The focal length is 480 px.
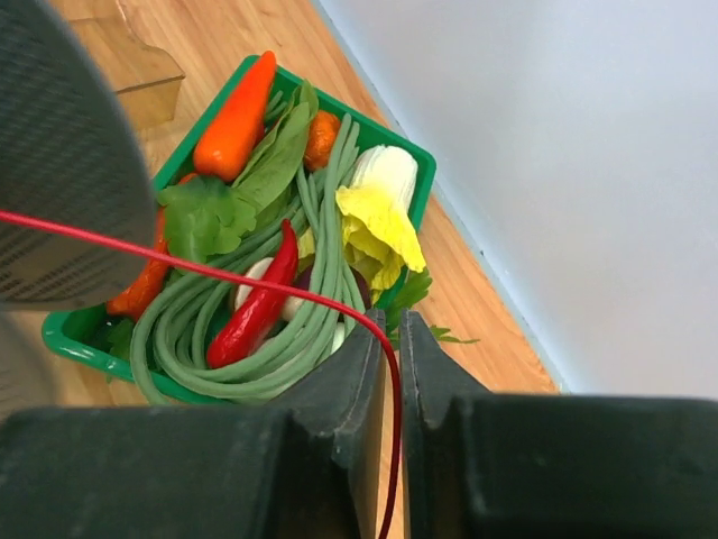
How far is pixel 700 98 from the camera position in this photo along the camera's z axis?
1.319 ft

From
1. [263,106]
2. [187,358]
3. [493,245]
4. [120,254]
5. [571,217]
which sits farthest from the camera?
[493,245]

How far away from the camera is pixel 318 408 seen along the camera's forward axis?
7.8cm

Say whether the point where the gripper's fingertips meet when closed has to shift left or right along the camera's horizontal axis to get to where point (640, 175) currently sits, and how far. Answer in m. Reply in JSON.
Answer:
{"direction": "right", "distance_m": 0.278}

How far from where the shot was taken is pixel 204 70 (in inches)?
22.95

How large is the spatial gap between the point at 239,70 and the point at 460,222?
0.34 metres

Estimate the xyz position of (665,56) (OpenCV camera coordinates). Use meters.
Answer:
(0.278, -0.193, 0.413)

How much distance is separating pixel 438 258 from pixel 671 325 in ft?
0.87

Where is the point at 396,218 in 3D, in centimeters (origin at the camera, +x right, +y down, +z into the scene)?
(3.6, -4.8, 45.5)

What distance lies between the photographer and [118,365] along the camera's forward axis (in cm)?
34.6

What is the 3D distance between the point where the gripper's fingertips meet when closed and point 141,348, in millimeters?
258

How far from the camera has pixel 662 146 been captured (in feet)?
1.44

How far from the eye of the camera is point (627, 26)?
0.43 metres

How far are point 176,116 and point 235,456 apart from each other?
56.8 cm

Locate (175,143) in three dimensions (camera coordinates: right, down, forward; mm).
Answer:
(-193, -134, 521)

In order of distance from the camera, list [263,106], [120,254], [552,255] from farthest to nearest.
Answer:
[552,255] > [263,106] > [120,254]

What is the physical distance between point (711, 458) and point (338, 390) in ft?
0.21

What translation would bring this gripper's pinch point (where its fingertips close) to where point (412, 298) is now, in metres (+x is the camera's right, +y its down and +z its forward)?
(0.045, 0.009, 0.288)

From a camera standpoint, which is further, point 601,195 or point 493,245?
point 493,245

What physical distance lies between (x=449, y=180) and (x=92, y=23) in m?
0.46

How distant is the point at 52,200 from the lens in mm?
160

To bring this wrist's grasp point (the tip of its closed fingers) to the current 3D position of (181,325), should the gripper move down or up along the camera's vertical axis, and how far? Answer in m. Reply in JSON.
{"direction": "down", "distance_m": 0.028}

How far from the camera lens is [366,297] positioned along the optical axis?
1.511ft

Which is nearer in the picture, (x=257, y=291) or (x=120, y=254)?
(x=120, y=254)

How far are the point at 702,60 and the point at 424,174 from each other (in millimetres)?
288

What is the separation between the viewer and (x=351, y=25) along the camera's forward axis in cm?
71.5
